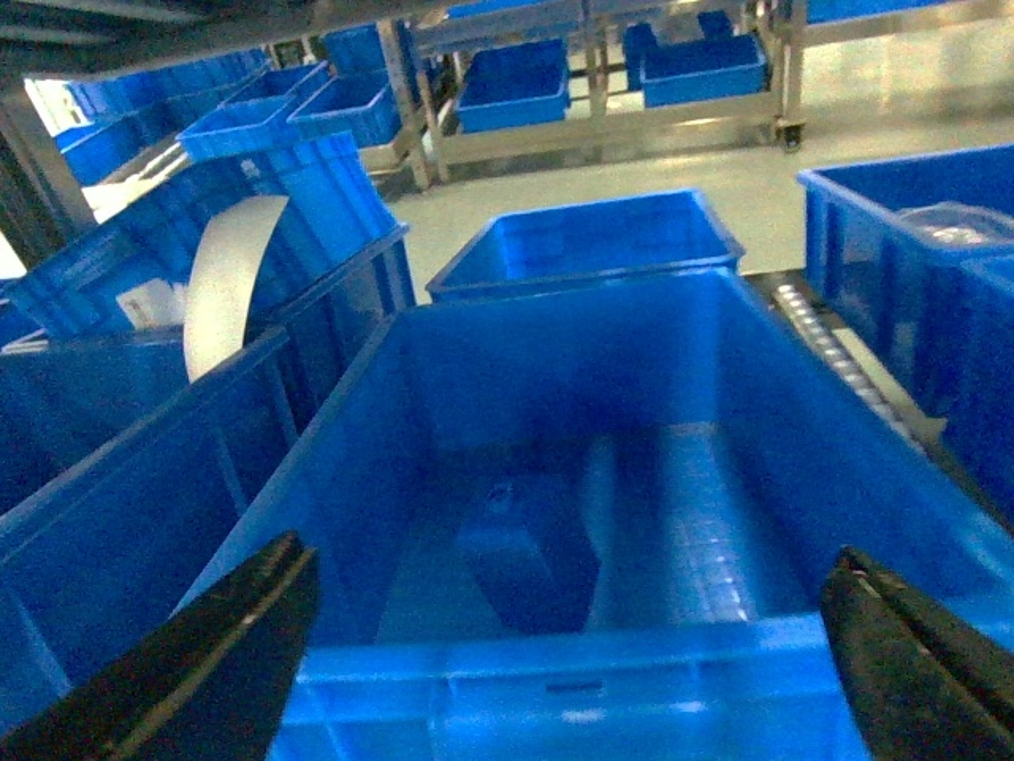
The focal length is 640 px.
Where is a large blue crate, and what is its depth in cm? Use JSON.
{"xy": [716, 598], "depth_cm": 44.6}
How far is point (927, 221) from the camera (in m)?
0.731
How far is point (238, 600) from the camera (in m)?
0.083
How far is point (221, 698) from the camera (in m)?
0.075
